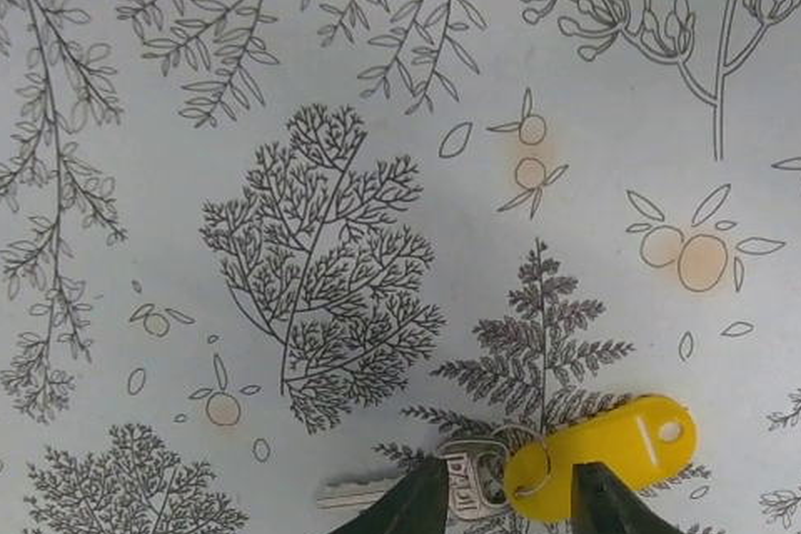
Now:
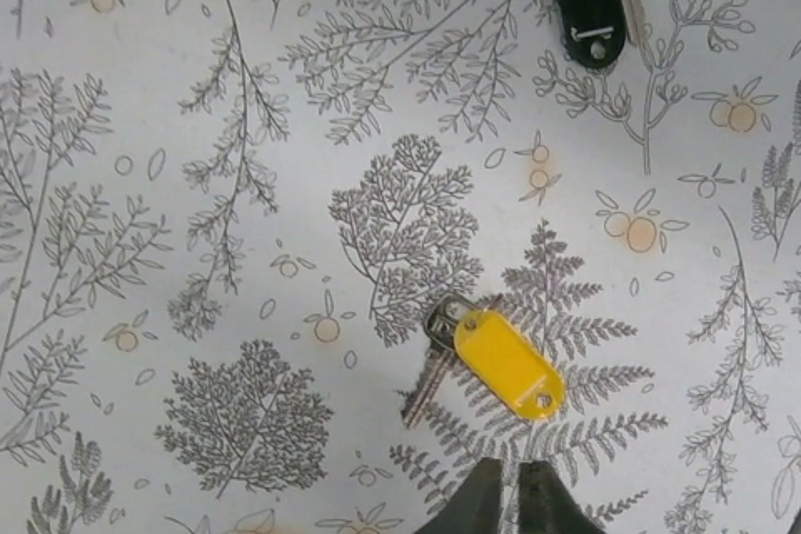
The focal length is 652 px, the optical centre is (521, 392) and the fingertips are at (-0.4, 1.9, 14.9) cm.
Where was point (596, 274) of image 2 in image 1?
[625, 327]
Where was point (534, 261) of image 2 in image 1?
[525, 308]
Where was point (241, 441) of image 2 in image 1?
out of view
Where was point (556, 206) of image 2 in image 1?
[560, 218]
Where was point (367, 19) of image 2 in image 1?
out of view
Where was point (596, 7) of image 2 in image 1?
out of view
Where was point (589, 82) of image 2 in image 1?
out of view
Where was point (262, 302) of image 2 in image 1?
[128, 372]
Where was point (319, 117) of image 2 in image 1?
[164, 81]
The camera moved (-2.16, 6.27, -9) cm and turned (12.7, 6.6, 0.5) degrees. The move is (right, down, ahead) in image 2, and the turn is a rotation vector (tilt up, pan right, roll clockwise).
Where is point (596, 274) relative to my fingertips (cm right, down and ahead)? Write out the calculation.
Match in image 1: (625, 327)
Lens distortion: small
With the camera's turn undone = (625, 327) rotated by (-12.7, -6.6, -0.5) degrees = (549, 472)
Parallax in y = 472 - 274 = 198 px
Pixels from centre = 472 - 392 = 80 px
Depth = (focal length * move down - pixels from centre * move ahead) / parallax = (652 * 6.27 - 80 * (-9)) / 198 = (4088.04 - (-720)) / 198 = 4808.04 / 198 = 24.3 cm
Right of the camera = (x - centre x) * depth / focal length = (596 - 521) * 24.3 / 652 = 2.8 cm
Down from the camera = (y - centre y) * depth / focal length = (274 - 392) * 24.3 / 652 = -4.4 cm
Offset = (right, down, depth) - fingertips = (2.8, -4.4, 24.3) - (-0.4, 1.9, 14.9) = (3.2, -6.3, 9.4) cm
Between the fingers? no
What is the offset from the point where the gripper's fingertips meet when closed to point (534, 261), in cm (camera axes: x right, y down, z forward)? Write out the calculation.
Match in image 1: (525, 308)
Lens distortion: small
With the camera's turn undone = (525, 308) rotated by (-12.7, -6.6, -0.5) degrees = (449, 454)
Parallax in y = 454 - 261 = 193 px
Pixels from centre = 454 - 392 = 62 px
Depth = (focal length * move down - pixels from centre * move ahead) / parallax = (652 * 6.27 - 62 * (-9)) / 193 = (4088.04 - (-558)) / 193 = 4646.04 / 193 = 24.1 cm
Right of the camera = (x - centre x) * depth / focal length = (534 - 521) * 24.1 / 652 = 0.5 cm
Down from the camera = (y - centre y) * depth / focal length = (261 - 392) * 24.1 / 652 = -4.8 cm
Offset = (right, down, depth) - fingertips = (0.5, -4.8, 24.1) - (-0.4, 1.9, 14.9) = (0.9, -6.7, 9.2) cm
Between the fingers? no
